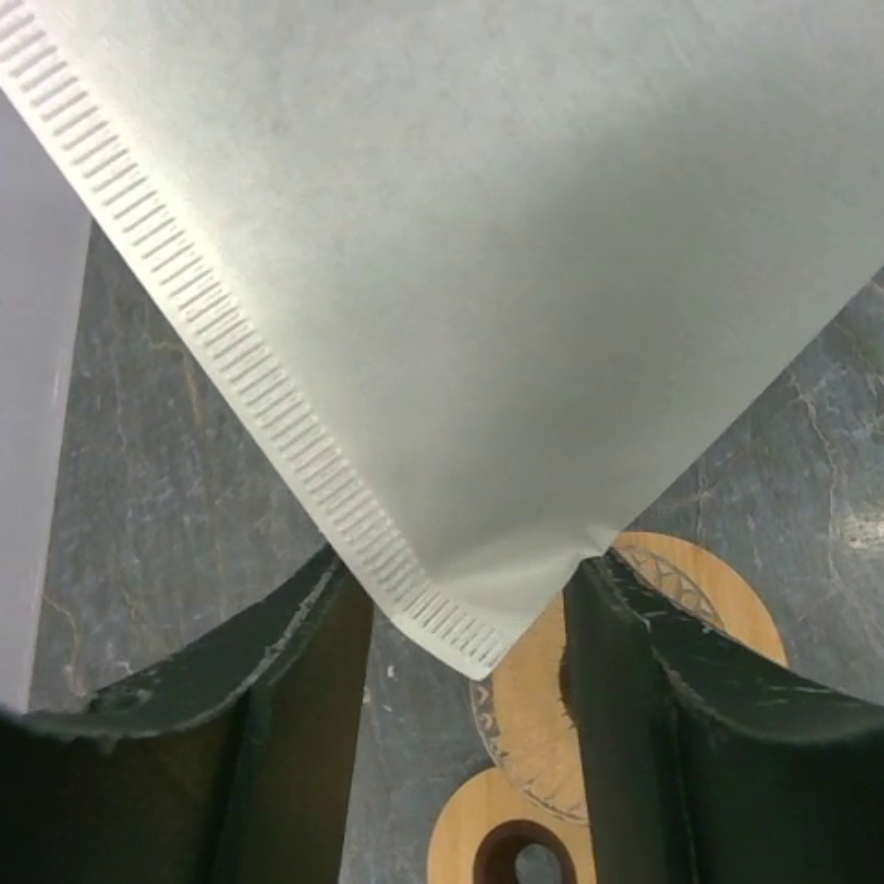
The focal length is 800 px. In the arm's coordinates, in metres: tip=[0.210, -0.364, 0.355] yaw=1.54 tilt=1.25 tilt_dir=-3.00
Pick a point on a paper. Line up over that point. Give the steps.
Paper: at (494, 221)
Spot straight below the gripper: (467, 543)
Offset right in the image ≈ 0.036 m
Offset up in the image ≈ 0.019 m
Image right, in the arm's axes = (cos(yaw), sin(yaw)) = (cos(1.54), sin(1.54)) = (0.031, 1.000)
Image up, in the arm's axes = (-sin(yaw), cos(yaw)) = (-1.000, 0.031)
Move = offset right · image right + offset up · image up = 0.036 · (0.031, 1.000) + 0.019 · (-1.000, 0.031) = (-0.018, 0.037) m
Target = tip + move = (0.210, -0.364) + (-0.018, 0.037) = (0.192, -0.327) m
Length of the move = √((-0.018)² + 0.037²) = 0.041 m
Already lined up (within 0.02 m)? 0.041 ≥ 0.02, so no
